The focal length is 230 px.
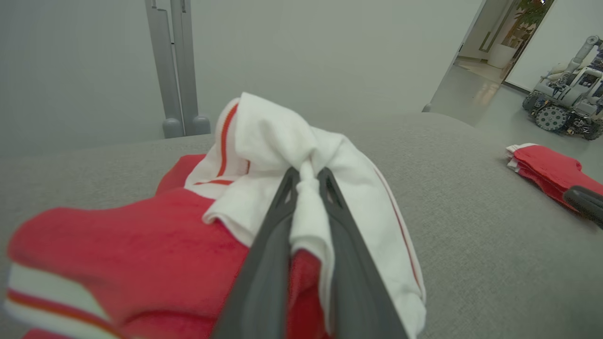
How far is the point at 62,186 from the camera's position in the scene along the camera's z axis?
19.3 cm

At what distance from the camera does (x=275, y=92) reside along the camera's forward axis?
63.0 centimetres

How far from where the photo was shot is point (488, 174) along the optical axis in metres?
0.364

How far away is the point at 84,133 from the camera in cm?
48.1

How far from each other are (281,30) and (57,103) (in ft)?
1.609

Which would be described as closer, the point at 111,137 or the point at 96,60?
the point at 96,60

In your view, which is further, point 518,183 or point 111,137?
point 111,137

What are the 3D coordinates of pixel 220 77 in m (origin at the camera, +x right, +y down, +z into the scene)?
(-0.192, -0.198, 0.543)

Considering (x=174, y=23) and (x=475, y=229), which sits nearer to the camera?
(x=475, y=229)

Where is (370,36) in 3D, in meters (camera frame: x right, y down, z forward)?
(0.201, -0.356, 0.651)

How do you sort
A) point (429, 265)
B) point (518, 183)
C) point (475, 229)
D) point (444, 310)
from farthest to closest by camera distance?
point (518, 183), point (475, 229), point (429, 265), point (444, 310)

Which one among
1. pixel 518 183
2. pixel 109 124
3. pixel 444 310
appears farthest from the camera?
pixel 109 124

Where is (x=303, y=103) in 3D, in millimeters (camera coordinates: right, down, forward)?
(8, -172, 692)

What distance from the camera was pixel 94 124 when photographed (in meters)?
0.482

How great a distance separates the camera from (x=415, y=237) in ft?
0.725

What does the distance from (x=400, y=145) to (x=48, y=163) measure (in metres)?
0.450

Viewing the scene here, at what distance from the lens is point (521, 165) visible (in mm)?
385

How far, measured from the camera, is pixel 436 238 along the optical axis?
22.6 cm

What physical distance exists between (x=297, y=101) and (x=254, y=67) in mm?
165

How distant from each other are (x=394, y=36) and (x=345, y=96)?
0.224 metres

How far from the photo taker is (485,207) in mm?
287

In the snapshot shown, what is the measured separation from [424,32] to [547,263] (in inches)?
28.80

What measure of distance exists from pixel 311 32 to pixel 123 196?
0.544 meters
